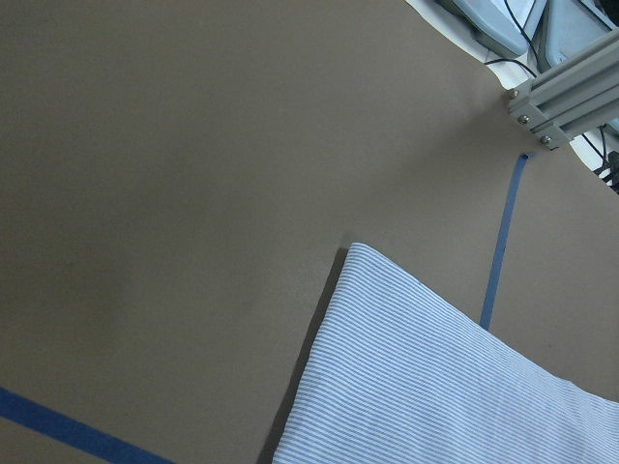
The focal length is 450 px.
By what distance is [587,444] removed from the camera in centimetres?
35.5

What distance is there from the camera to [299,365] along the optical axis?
0.261 metres

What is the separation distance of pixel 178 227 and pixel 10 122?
0.315 feet

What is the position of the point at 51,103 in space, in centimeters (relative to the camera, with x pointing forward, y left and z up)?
(23.4, 13.5, 6.8)

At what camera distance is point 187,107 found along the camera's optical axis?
0.271 m

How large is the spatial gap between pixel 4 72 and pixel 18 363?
0.146 metres

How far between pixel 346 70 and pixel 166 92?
0.142m

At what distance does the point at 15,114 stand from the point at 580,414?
17.40 inches

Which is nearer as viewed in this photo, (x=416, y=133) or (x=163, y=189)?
(x=163, y=189)

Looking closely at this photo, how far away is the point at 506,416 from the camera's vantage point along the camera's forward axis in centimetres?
32.3

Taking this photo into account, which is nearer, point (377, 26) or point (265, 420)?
point (265, 420)

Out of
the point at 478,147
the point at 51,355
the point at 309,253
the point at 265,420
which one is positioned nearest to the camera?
the point at 51,355

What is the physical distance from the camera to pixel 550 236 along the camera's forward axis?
40.7 cm

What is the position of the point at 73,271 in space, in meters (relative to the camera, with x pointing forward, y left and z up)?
(0.219, 0.115, -0.018)

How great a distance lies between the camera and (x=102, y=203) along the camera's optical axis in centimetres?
23.3

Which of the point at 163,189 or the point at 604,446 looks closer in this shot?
the point at 163,189

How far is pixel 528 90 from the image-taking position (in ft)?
1.341

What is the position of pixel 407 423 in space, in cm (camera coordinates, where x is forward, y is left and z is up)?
(28.2, -6.1, -11.9)

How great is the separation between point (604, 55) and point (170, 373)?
38.6 cm

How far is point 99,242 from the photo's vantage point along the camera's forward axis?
22.7 centimetres

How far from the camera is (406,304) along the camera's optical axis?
30.0 cm

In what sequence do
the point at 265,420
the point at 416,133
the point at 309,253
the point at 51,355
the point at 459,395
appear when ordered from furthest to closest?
the point at 416,133 > the point at 459,395 > the point at 309,253 > the point at 265,420 > the point at 51,355

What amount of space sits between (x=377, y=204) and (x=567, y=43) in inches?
22.55
